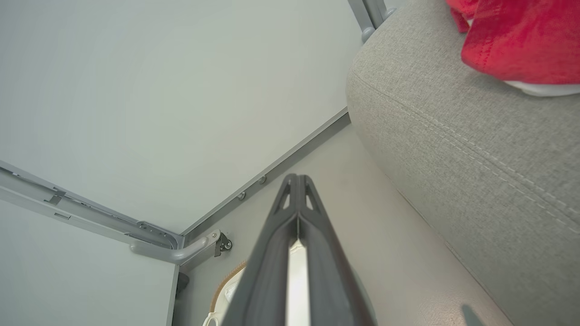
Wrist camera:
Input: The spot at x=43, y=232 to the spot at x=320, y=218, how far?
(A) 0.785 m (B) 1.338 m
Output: (A) 0.785 m
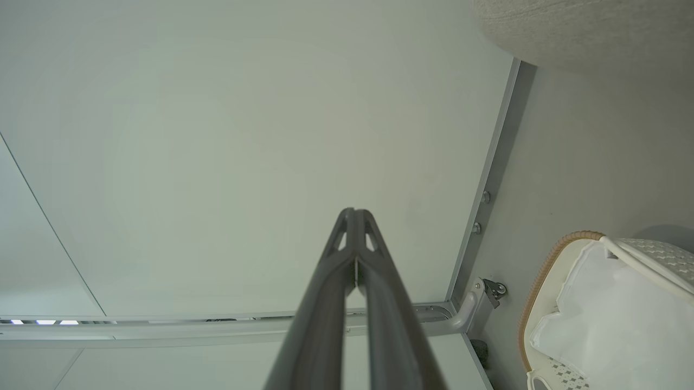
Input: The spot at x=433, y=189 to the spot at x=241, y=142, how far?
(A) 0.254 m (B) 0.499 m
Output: (B) 0.499 m
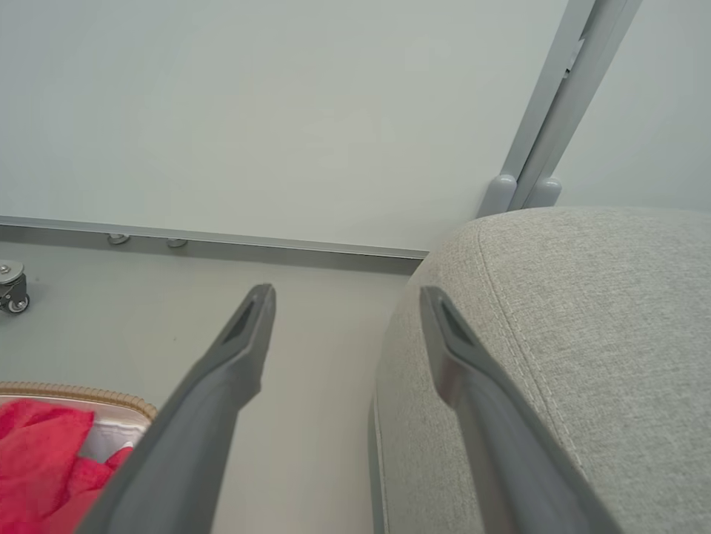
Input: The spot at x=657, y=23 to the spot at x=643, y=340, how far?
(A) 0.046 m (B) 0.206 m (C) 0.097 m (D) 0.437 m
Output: (D) 0.437 m
